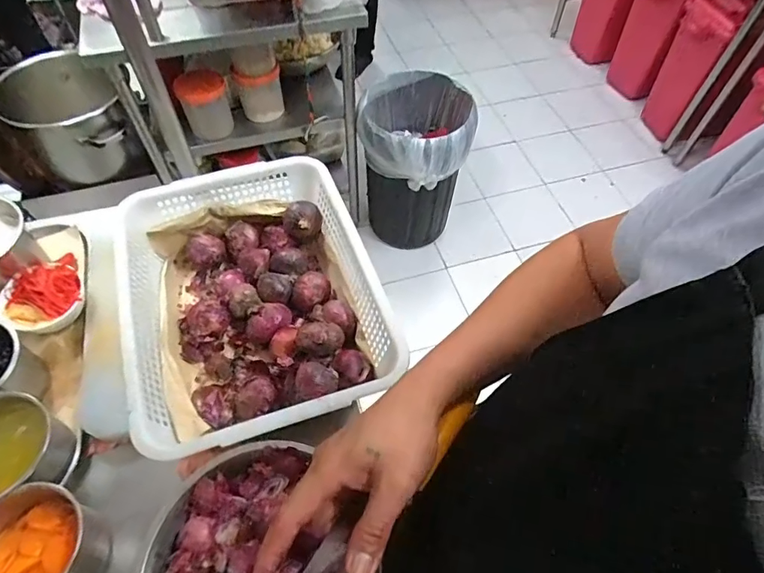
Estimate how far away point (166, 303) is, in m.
0.573
